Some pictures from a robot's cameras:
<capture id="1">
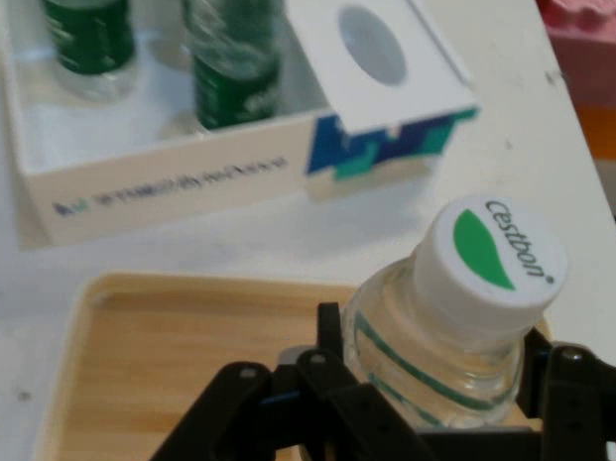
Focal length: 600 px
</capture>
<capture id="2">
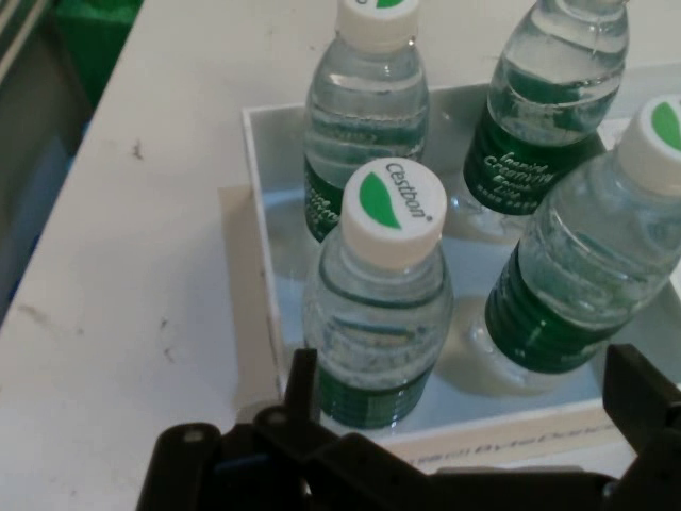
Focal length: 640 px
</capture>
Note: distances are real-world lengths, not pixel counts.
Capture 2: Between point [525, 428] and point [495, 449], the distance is 32 millimetres.
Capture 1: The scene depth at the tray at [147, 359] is 369 millimetres.
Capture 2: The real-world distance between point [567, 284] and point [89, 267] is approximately 285 millimetres.
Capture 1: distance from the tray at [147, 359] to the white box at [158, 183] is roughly 110 millimetres
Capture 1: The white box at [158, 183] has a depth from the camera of 384 millimetres.
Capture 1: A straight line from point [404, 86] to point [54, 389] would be 291 millimetres long.
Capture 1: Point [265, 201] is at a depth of 444 millimetres.
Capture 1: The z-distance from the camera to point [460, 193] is 466 millimetres.
